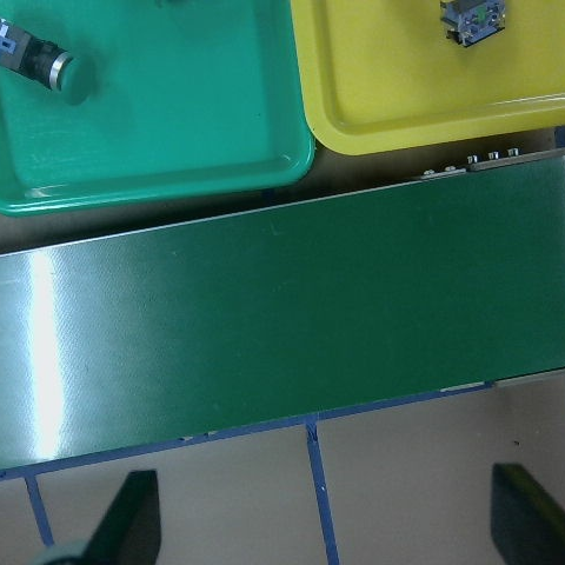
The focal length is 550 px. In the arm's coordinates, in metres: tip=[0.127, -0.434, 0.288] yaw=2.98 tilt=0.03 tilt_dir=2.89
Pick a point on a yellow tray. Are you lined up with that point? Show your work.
Yellow tray: pixel (387, 85)
Where the gripper would land: (288, 328)
Gap right in the image ≈ 0.083 m
Gap up in the image ≈ 0.177 m
Image right, in the arm's axes = (cos(yaw), sin(yaw)) = (cos(2.98), sin(2.98)) = (-0.987, 0.161)
Image up, in the arm's axes = (-sin(yaw), cos(yaw)) = (-0.161, -0.987)
Move = gap right × image right + gap up × image up = 0.083 × (-0.987, 0.161) + 0.177 × (-0.161, -0.987) = (-0.110, -0.161) m
Goal = tip + move = (0.127, -0.434) + (-0.110, -0.161) = (0.017, -0.595) m
Length of the move = √((-0.110)² + (-0.161)²) = 0.195 m
Lined up (within 0.02 m)? 0.195 ≥ 0.02, so no
